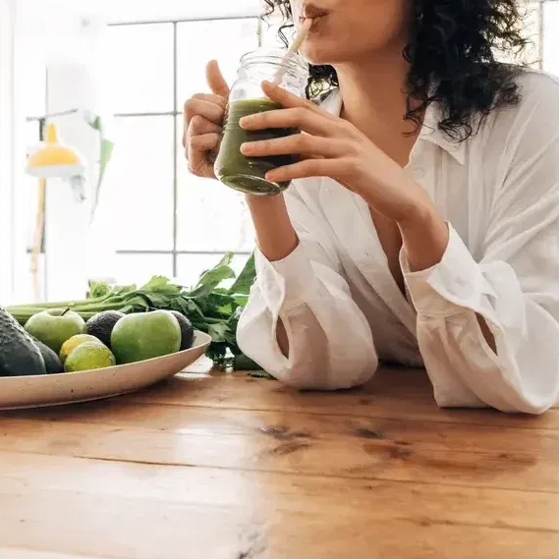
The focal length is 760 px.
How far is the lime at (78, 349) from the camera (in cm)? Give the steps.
Edge pixels: (59, 356), (97, 341)
True size ≈ 6.3 cm
Size in pixels = sqrt((97 - 59)^2 + (356 - 341)^2) = 41 px
Distance = focal length * true size / size in pixels = 760 * 6.3 / 41 = 116.8 cm
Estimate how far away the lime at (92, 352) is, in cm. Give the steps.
Edge pixels: (63, 359), (114, 359)
True size ≈ 7.6 cm
Size in pixels = 114 - 63 = 51 px
Distance = focal length * true size / size in pixels = 760 * 7.6 / 51 = 113.3 cm
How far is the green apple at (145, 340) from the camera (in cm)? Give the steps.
Edge pixels: (110, 336), (181, 336)
True size ≈ 11.0 cm
Size in pixels = 181 - 110 = 71 px
Distance = focal length * true size / size in pixels = 760 * 11.0 / 71 = 117.7 cm
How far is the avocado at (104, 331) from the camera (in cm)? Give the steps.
Edge pixels: (116, 311), (103, 343)
True size ≈ 5.8 cm
Size in pixels = sqrt((116 - 103)^2 + (343 - 311)^2) = 35 px
Distance = focal length * true size / size in pixels = 760 * 5.8 / 35 = 125.9 cm
